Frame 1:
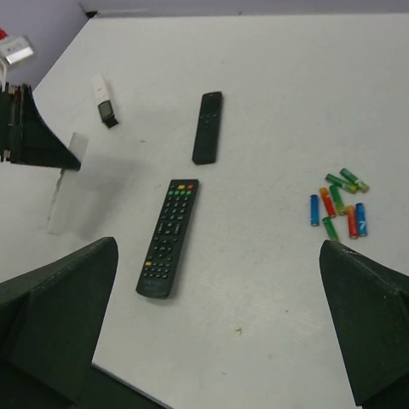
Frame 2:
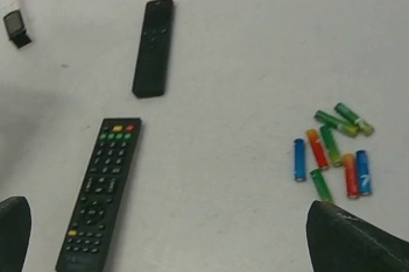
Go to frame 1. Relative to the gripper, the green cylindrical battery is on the right.
